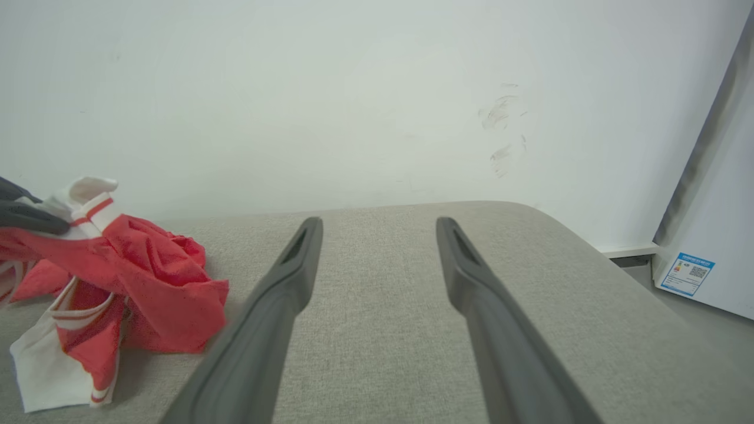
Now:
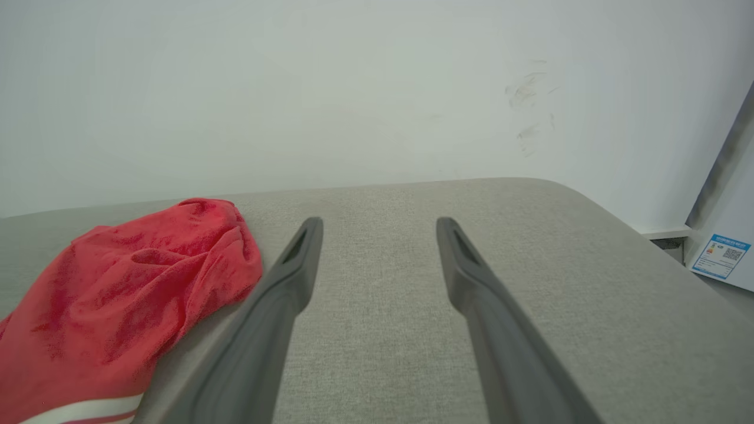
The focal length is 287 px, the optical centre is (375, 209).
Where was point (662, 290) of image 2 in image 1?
[636, 328]
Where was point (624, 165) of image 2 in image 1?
[593, 185]
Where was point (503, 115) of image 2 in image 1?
[477, 137]
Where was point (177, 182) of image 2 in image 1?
[136, 202]
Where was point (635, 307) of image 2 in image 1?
[610, 349]
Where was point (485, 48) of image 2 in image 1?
[458, 71]
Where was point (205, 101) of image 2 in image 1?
[167, 118]
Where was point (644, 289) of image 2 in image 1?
[618, 328]
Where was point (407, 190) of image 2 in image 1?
[379, 216]
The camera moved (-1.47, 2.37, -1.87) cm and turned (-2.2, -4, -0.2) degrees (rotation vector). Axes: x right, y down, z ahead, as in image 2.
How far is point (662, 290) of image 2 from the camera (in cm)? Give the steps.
In image 1: (636, 328)
Lens distortion: too large to triangulate
Estimated depth ≈ 25.4 cm
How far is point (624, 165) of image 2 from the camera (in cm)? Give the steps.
In image 1: (593, 185)
Lens distortion: too large to triangulate
Estimated depth ≈ 69.1 cm
